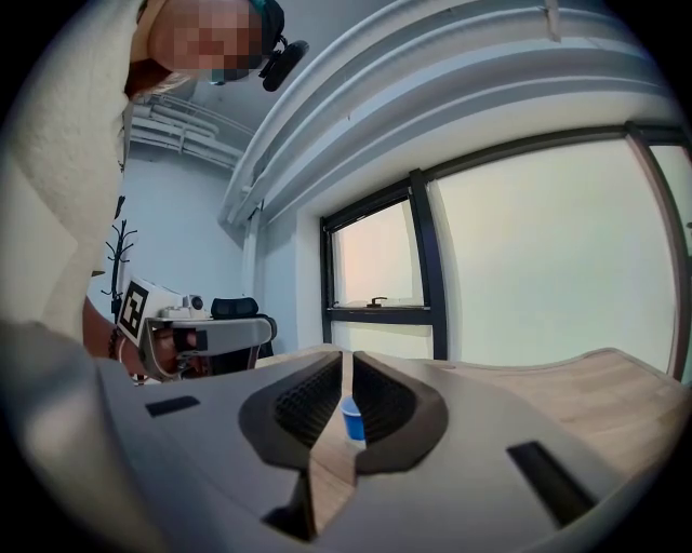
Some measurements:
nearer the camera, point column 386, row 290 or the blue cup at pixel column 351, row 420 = blue cup at pixel column 351, row 420
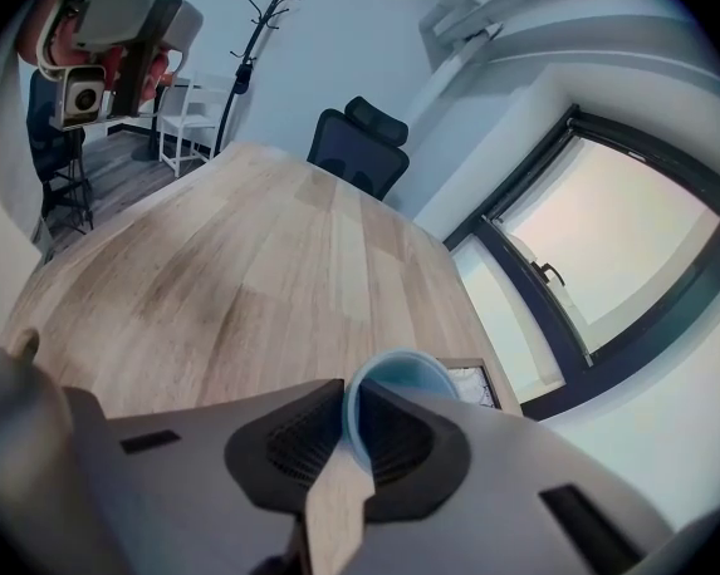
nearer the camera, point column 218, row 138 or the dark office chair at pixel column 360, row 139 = dark office chair at pixel column 360, row 139
